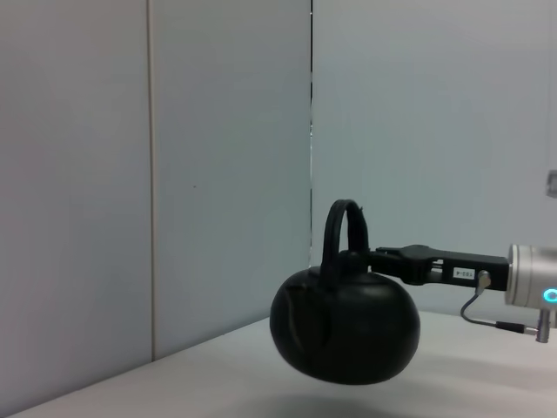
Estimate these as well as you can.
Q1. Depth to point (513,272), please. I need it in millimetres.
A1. 463 mm.

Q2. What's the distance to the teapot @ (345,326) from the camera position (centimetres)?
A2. 39.9 cm.

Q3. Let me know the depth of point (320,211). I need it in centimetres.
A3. 97.3 cm.

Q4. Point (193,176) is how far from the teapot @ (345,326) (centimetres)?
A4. 36.2 cm.

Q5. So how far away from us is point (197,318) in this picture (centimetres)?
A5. 71.1 cm.

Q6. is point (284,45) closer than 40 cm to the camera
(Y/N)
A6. N.

